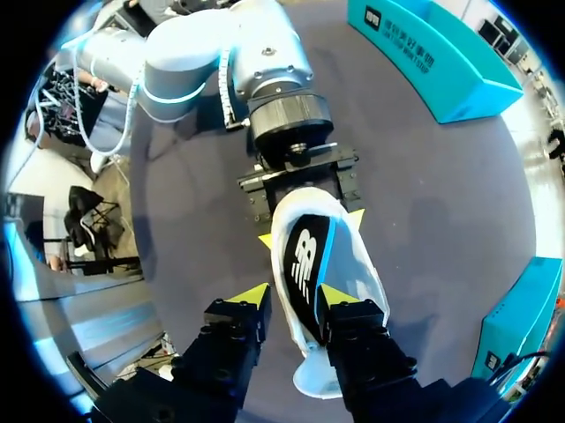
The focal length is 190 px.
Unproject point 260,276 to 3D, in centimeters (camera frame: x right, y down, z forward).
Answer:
(-4.8, 8.4, 25.0)

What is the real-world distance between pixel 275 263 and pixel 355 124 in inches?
8.88

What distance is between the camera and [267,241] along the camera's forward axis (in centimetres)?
20.4

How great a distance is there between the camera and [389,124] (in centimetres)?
23.8

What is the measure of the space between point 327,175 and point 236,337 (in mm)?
221

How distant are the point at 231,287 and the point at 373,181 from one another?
0.258 m

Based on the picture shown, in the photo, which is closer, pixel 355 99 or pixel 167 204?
pixel 355 99

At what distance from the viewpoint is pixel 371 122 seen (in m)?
0.242

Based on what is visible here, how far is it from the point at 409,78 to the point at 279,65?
0.886 feet

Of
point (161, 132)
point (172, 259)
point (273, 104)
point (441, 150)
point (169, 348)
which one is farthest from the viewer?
point (169, 348)

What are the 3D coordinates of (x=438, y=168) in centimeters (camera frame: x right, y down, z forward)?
(22.7, -7.6, 22.4)

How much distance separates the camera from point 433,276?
0.707 ft

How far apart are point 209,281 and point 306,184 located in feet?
0.690

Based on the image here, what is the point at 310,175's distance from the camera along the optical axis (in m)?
0.245

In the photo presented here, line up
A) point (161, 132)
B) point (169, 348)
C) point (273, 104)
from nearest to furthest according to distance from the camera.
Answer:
point (273, 104) → point (161, 132) → point (169, 348)

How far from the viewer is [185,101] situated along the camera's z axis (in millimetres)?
193

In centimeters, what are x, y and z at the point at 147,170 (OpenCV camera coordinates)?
(-31.4, -9.9, 29.6)

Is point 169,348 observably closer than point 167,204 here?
No

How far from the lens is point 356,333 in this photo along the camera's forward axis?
0.218 ft

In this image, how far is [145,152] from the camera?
0.994 ft

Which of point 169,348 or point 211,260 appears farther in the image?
point 169,348

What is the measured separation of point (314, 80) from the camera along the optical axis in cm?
25.9

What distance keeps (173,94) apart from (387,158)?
12.27 inches
